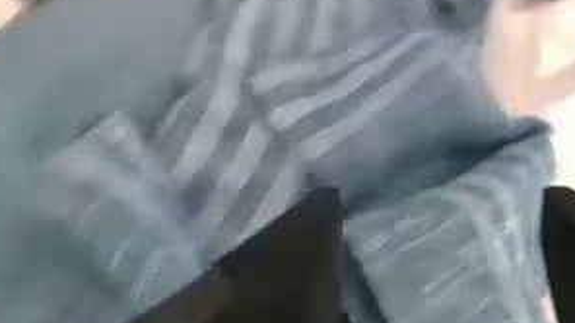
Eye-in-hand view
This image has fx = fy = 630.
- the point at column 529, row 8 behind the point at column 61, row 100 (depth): 33.6 cm.
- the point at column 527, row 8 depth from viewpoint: 60.5 cm.
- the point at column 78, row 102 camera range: 27.4 cm.
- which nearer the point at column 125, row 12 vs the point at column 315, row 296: The point at column 315, row 296.
